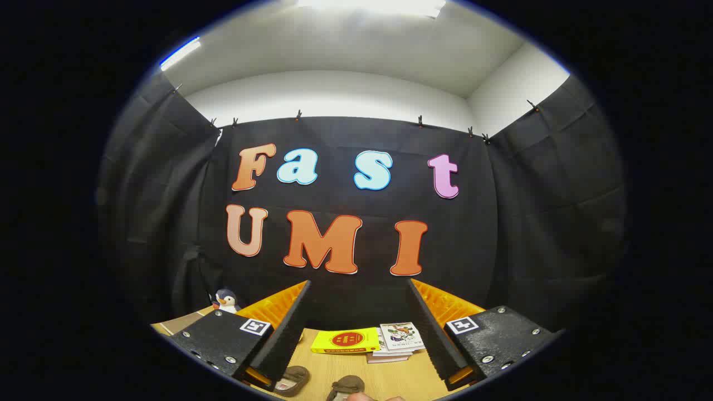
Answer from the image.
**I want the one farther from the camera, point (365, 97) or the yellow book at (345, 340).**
point (365, 97)

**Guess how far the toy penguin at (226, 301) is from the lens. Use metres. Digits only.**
0.564

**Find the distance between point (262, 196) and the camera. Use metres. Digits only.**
0.958

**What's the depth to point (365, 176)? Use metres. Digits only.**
1.009

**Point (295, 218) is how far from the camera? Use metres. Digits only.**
0.921

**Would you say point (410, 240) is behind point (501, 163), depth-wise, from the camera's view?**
no

